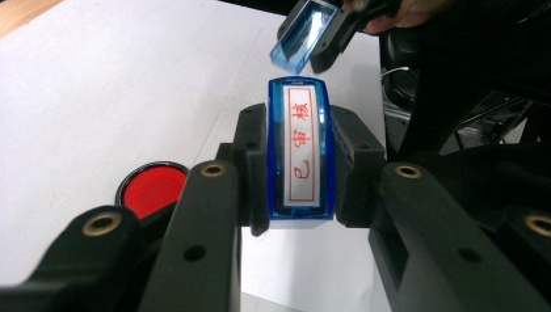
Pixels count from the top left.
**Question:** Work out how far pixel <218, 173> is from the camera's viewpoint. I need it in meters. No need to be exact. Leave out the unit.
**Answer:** 0.08

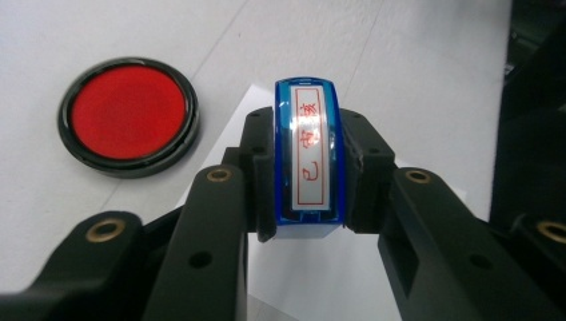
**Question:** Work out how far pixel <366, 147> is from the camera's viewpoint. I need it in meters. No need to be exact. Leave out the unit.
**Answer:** 0.09

